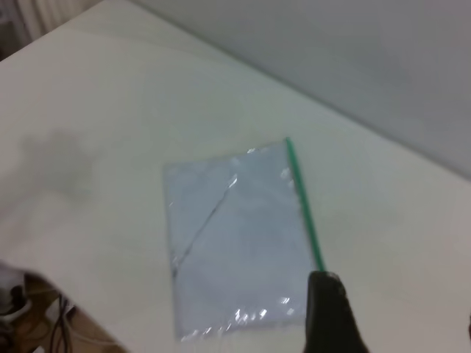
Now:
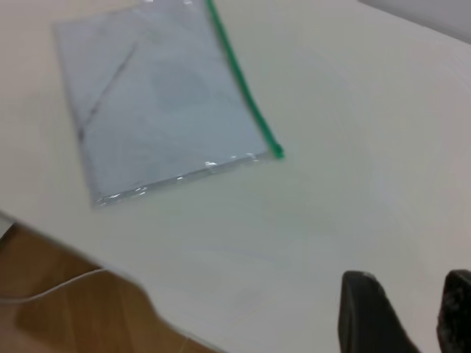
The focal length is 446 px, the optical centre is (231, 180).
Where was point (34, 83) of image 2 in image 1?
[145, 220]
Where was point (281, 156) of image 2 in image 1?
hidden
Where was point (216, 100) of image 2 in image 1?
[289, 253]
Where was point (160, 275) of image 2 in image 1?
out of view
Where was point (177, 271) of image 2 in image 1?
out of view
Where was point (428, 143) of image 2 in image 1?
out of view
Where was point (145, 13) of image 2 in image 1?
[240, 160]
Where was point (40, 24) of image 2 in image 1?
[155, 164]
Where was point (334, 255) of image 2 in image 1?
out of view
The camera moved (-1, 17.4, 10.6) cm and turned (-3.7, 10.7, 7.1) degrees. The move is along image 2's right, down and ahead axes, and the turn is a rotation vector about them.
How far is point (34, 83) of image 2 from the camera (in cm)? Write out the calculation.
In image 1: (145, 220)
Lens distortion: small
Without the rotation = (145, 220) rotated by (3.7, -10.7, -7.1) degrees = (59, 209)
Disparity in y = 209 − 83 = 126 px
Pixels from centre = 209 − 180 = 29 px
Depth = (focal length × move down − pixels from centre × move ahead) / disparity = (446 × 17.4 − 29 × 10.6) / 126 = (7760.4 − 307.4) / 126 = 7453 / 126 = 59.2 cm
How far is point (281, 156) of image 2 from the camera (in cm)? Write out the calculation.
In image 1: hidden, so can't triangulate
Depth ≈ 56.8 cm
